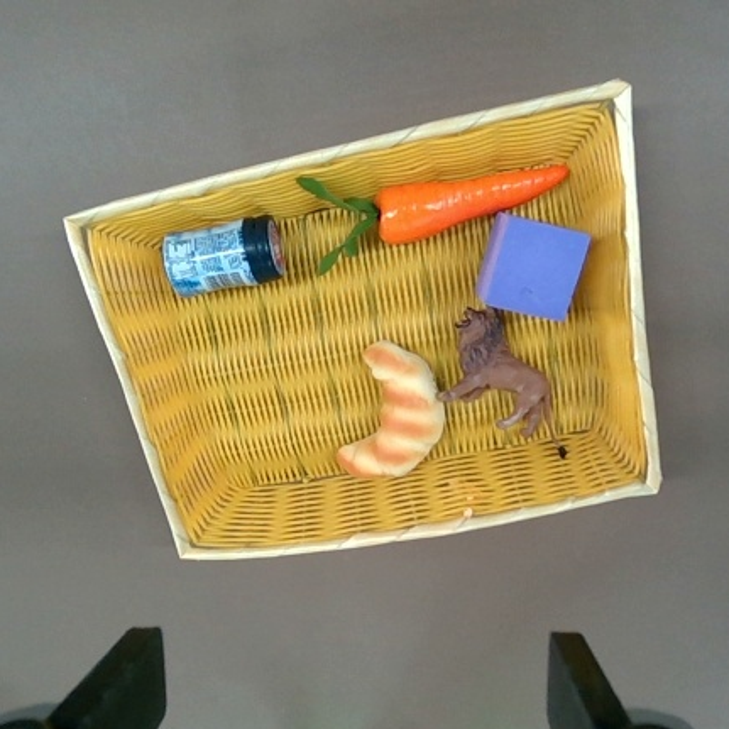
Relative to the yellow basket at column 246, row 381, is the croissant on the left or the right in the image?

Right.

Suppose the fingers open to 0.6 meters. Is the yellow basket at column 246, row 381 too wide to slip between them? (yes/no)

No.

